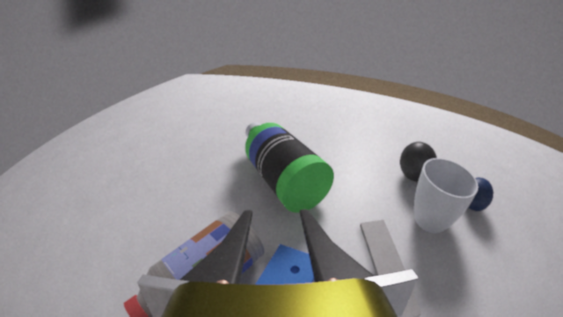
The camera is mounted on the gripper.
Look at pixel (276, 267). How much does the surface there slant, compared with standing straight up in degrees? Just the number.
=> 90
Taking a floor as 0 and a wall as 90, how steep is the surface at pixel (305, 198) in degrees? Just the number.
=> 90
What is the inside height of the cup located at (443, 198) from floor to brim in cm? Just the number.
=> 6.0
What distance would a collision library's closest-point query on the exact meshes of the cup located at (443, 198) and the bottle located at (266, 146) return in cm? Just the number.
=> 9.7
